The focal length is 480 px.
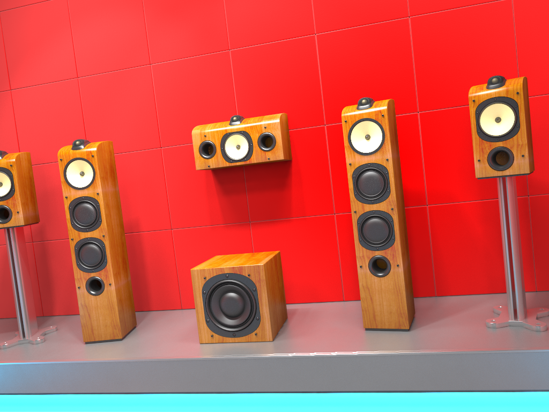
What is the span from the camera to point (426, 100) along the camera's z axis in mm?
2515

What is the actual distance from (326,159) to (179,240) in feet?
3.34

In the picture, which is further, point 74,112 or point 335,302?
point 74,112

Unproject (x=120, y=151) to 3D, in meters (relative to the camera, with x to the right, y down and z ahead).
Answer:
(-0.95, -0.34, 2.94)

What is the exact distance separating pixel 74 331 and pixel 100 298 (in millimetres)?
451

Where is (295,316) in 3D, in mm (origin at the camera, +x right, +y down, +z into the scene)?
(113, 585, 2527)

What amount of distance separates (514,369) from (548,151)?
46.9 inches

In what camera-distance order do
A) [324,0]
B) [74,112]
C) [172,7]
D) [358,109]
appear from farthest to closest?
[74,112] → [172,7] → [324,0] → [358,109]

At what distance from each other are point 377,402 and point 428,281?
822mm

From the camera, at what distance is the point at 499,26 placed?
7.90 feet

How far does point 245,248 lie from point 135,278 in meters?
0.75

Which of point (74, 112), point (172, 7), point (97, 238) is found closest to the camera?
point (97, 238)

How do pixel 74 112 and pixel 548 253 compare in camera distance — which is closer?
pixel 548 253

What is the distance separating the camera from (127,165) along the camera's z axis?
294 cm

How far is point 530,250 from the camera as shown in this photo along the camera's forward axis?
246cm

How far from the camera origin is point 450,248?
2550mm

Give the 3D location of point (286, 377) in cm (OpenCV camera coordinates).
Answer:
(5, 72, 198)

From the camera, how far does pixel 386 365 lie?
189 cm

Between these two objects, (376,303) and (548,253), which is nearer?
(376,303)

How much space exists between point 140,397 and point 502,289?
193 cm

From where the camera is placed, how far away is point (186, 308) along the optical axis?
9.61ft

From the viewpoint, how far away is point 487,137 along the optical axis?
1.97 metres

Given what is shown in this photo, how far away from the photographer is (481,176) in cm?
200
